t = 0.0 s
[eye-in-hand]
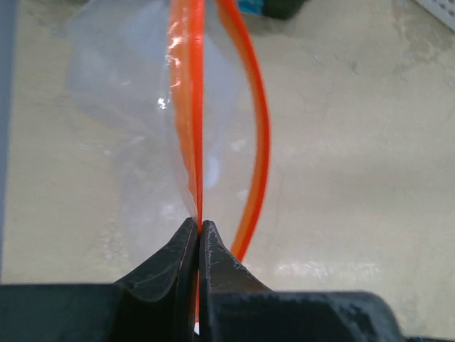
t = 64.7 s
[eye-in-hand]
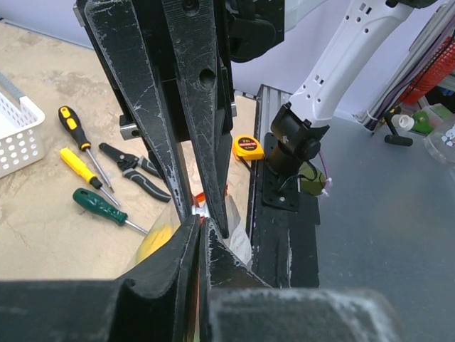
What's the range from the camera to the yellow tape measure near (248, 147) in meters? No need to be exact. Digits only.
0.62
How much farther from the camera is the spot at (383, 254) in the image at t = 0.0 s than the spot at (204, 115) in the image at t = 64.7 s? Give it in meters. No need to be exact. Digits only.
0.29
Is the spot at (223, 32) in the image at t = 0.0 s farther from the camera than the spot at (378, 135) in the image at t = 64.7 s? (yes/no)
No
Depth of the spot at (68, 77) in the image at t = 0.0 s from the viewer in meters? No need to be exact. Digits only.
0.42
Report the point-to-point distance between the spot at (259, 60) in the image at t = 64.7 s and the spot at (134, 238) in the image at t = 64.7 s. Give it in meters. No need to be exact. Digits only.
0.55
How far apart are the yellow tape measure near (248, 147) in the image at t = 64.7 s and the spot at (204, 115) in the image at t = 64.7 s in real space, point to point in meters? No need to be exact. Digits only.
0.47
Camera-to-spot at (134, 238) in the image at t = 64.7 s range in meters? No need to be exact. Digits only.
0.45
